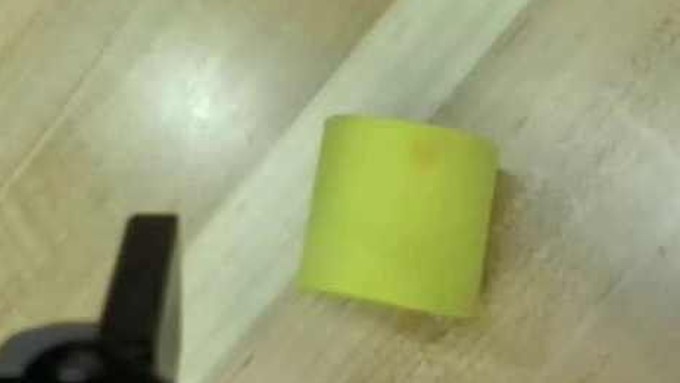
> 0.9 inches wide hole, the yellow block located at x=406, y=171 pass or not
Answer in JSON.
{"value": false}
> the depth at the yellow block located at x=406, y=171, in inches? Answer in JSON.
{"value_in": 8.4}
